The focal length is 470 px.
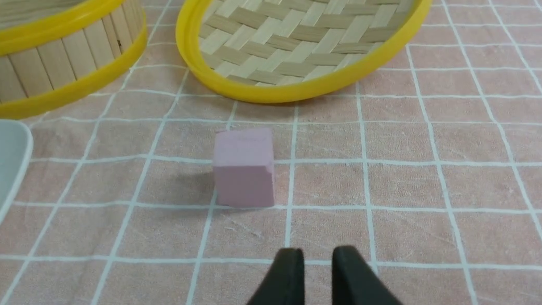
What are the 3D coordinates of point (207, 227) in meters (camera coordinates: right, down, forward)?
(-0.038, 0.046, 0.287)

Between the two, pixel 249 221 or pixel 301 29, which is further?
pixel 301 29

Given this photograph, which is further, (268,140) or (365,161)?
(365,161)

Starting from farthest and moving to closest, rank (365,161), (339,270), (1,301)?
(365,161) → (1,301) → (339,270)

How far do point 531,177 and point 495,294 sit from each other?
0.328ft

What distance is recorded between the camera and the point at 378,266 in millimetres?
259

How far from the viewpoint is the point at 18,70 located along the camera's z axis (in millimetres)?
361

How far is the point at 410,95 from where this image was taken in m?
0.377

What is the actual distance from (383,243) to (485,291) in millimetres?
59

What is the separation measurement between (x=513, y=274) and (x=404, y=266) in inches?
2.30

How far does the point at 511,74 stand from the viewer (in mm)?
393

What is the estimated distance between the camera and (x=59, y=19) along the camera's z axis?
0.358m

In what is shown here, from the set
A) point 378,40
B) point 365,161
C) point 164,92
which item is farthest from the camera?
point 164,92

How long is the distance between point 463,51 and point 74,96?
0.339 metres

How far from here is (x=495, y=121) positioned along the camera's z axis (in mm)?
347

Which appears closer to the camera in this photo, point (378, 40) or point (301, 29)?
point (378, 40)

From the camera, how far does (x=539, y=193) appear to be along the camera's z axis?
0.292 meters

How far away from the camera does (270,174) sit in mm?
277

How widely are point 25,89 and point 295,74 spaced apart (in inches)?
8.11

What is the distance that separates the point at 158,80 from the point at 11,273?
0.639 feet

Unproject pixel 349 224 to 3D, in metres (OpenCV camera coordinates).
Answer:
(0.048, 0.044, 0.282)

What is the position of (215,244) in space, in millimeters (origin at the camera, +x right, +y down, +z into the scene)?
(-32, 54, 277)

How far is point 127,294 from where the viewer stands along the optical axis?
257 millimetres
